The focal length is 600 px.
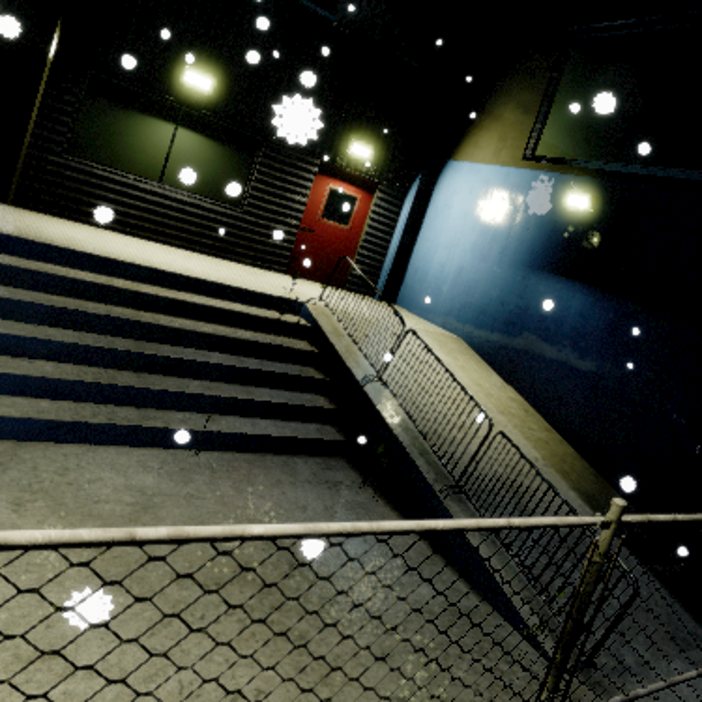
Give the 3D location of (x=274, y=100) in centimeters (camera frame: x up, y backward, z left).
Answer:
(484, -1128, 141)

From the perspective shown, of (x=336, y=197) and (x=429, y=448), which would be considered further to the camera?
(x=336, y=197)

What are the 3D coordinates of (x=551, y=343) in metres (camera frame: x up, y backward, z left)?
(0.17, -9.82, -3.43)

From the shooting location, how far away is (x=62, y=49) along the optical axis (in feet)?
31.6

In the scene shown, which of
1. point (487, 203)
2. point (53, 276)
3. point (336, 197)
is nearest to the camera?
point (53, 276)

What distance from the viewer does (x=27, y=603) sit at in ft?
14.2

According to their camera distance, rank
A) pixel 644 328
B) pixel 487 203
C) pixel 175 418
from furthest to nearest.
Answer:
pixel 487 203 → pixel 644 328 → pixel 175 418

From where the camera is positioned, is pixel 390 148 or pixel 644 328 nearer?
pixel 644 328

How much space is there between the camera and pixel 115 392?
7.06m

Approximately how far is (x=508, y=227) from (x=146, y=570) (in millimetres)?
8620

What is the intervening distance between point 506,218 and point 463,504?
255 inches

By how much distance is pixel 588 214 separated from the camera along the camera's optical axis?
949cm

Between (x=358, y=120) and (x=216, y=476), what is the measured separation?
8.33 m

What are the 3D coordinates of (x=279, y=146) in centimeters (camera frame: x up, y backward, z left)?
(405, -1163, 132)

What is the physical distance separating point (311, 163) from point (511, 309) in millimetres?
5009

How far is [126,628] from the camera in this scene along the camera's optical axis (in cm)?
435

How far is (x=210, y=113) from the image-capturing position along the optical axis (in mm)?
10884

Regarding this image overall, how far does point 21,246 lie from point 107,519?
422 centimetres

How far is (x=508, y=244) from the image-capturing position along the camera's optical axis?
36.1 feet

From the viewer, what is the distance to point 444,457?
733cm

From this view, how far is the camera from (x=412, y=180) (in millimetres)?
13156

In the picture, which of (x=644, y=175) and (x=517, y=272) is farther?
(x=517, y=272)

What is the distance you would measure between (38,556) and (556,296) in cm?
801
